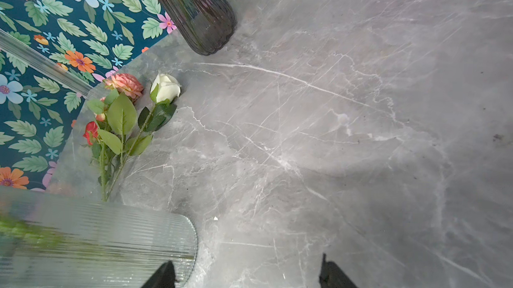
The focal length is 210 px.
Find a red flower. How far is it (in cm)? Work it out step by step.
Location: (89, 128)
Endpoints: (88, 143), (94, 121)
Apparent size = sqrt((94 - 88)^2 + (143 - 121)^2) = 23 px
Real size: about 4.8 cm
Depth = focal length * real size / apparent size = 210 * 4.8 / 23 = 43.8 cm
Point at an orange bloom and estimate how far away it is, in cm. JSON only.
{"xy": [81, 62], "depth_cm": 71.2}
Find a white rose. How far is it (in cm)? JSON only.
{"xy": [168, 91], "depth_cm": 38.6}
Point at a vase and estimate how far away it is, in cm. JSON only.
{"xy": [198, 8], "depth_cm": 34.0}
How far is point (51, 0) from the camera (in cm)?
54.8
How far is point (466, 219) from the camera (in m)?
0.142
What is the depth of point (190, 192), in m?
0.293
